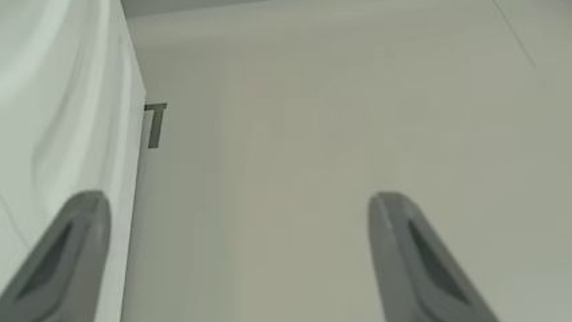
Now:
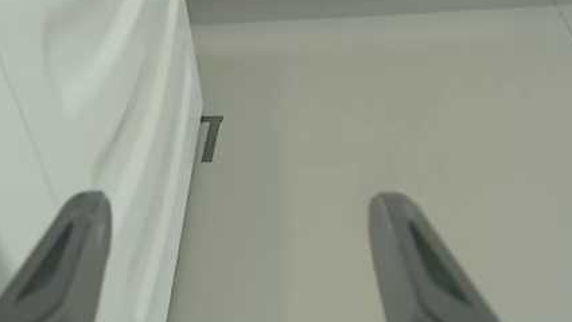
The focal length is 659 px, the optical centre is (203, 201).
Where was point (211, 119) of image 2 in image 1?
[155, 106]
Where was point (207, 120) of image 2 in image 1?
[151, 108]
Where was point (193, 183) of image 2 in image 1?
[140, 170]
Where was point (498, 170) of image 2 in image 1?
[429, 133]
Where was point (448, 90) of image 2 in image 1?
[380, 61]
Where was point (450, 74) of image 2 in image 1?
[380, 46]
